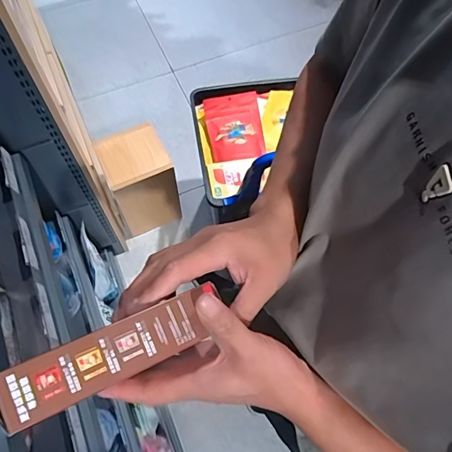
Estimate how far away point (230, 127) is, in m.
1.094
